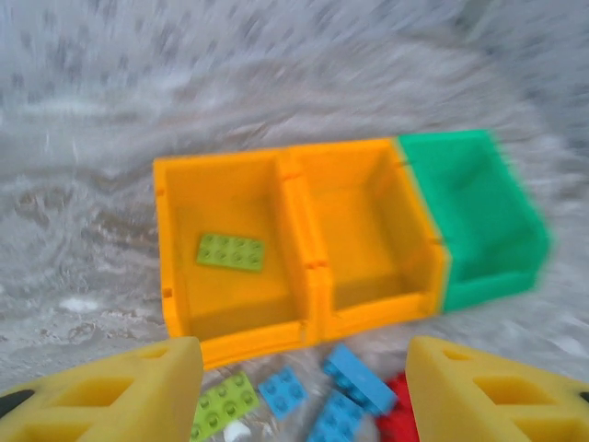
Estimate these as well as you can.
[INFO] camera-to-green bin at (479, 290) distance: 35.3 cm
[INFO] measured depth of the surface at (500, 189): 39.4 cm
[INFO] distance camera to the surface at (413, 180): 35.7 cm
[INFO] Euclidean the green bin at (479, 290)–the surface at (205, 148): 33.5 cm
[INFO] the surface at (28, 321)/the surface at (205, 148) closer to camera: the surface at (28, 321)
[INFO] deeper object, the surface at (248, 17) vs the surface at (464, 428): the surface at (248, 17)
